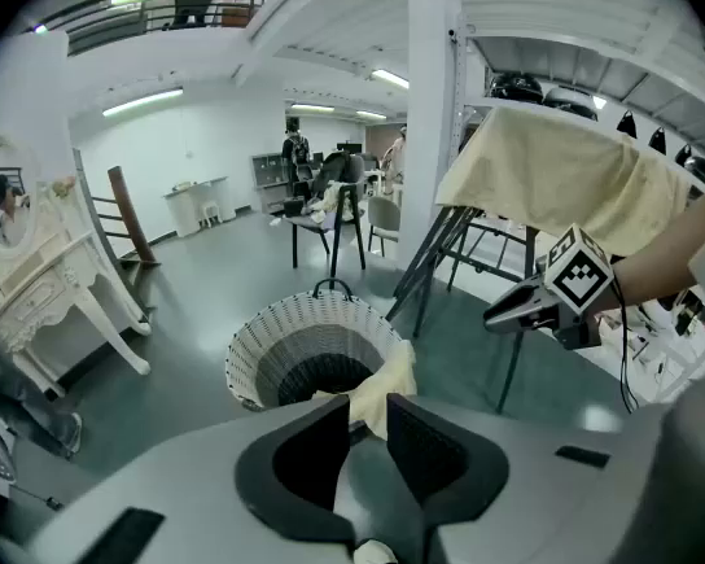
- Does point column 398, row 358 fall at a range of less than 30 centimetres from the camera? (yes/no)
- No.
